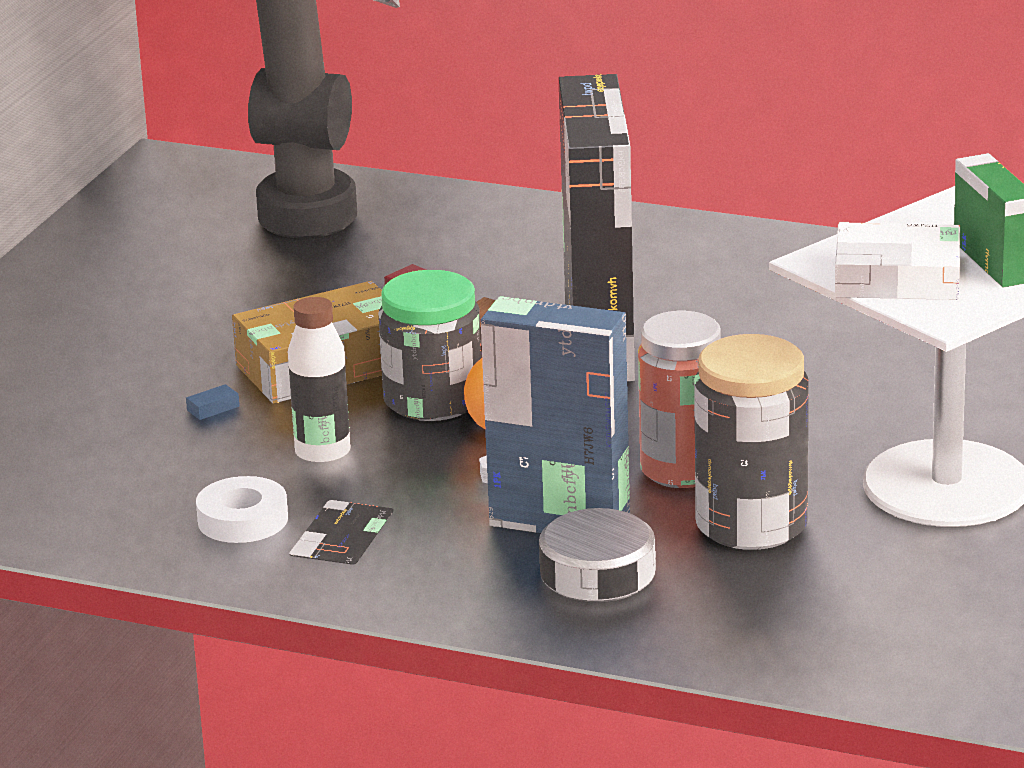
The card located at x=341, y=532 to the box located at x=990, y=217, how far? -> around 0.54 m
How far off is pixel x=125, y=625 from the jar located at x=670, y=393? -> around 0.98 m
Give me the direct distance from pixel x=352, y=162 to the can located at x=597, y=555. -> around 2.95 m
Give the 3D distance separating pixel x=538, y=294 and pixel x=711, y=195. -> around 2.30 m
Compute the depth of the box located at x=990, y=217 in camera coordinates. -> around 2.44 m
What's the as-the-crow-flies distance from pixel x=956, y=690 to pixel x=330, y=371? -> around 0.58 m
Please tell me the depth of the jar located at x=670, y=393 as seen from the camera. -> around 2.55 m
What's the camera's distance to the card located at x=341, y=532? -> around 2.55 m
